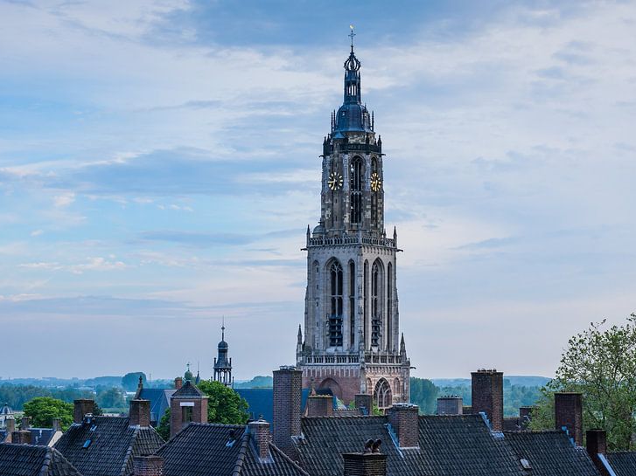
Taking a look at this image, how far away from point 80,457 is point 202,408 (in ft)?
45.9

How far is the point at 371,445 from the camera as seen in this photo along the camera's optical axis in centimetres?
3960

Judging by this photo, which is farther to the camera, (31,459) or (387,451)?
(387,451)

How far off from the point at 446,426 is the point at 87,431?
53.7 ft

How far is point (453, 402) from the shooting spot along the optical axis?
65888 millimetres

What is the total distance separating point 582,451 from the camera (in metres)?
57.3

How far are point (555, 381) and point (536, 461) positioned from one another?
15.2 metres

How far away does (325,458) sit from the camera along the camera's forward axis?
1923 inches

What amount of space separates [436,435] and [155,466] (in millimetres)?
15698

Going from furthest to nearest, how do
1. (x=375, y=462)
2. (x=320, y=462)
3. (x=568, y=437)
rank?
(x=568, y=437) > (x=320, y=462) > (x=375, y=462)

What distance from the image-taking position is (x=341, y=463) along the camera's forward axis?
4910 cm

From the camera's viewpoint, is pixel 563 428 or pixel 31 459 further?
pixel 563 428

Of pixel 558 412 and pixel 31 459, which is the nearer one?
pixel 31 459

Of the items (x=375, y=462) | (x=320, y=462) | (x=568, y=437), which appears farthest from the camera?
(x=568, y=437)

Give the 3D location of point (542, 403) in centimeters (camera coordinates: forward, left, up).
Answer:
(7377, -1216, -899)

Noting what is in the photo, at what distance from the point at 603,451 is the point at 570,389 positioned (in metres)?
10.6

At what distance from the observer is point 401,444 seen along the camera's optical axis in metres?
51.8

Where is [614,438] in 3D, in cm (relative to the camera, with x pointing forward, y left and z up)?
(6734, -1464, -993)

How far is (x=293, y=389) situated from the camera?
48.5m

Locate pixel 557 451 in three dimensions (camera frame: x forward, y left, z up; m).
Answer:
(56.55, -9.94, -8.85)

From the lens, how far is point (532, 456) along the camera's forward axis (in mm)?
55767

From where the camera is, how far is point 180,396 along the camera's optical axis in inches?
2846

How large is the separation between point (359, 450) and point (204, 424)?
19.1 ft
